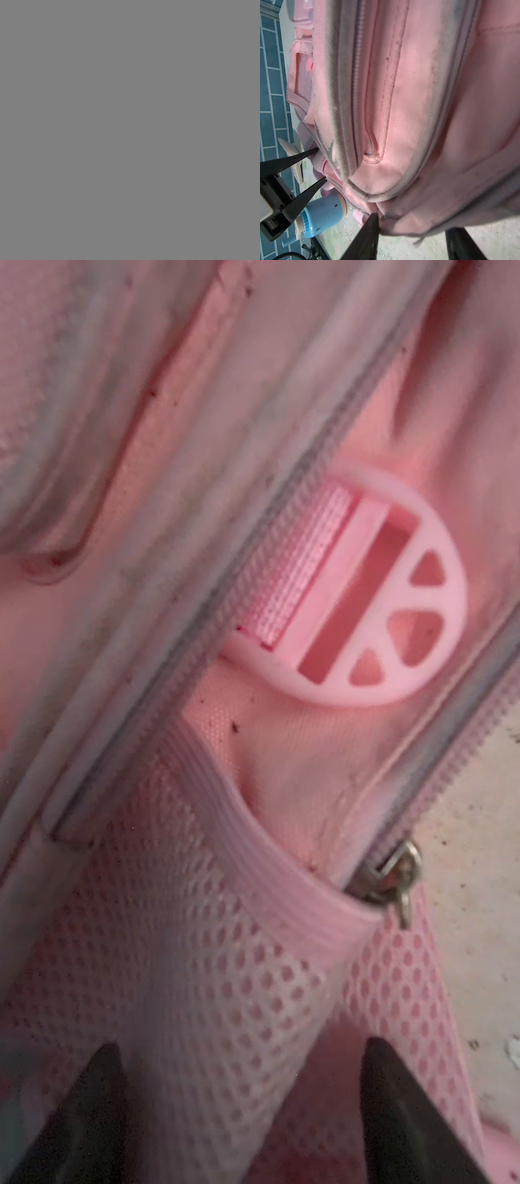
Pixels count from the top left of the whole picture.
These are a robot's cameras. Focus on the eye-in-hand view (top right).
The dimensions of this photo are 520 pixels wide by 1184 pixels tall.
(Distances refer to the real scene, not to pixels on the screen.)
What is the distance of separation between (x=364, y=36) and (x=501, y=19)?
6.8cm

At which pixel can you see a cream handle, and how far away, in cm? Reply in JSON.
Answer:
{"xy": [299, 226], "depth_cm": 27.0}

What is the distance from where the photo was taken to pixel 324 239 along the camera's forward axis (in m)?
0.45

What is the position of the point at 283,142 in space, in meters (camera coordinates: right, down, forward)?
(-0.361, 0.043, 0.558)

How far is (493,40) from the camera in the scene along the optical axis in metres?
0.06

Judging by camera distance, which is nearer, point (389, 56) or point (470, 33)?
point (470, 33)

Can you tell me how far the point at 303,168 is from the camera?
1.837 ft

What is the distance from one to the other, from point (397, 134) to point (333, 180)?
0.551 ft

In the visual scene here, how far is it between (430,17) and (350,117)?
0.07 m

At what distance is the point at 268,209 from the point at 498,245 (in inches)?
9.86

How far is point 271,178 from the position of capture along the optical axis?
0.771 feet

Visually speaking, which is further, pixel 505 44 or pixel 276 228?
pixel 276 228

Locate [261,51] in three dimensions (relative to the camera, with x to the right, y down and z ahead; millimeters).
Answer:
(-464, -269, 622)

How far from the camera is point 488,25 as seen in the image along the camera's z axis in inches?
2.38

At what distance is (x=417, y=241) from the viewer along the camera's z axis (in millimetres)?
166

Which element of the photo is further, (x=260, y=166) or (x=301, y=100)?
(x=301, y=100)

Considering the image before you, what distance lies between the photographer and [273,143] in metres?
0.65

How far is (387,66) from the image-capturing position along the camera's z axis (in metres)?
0.09
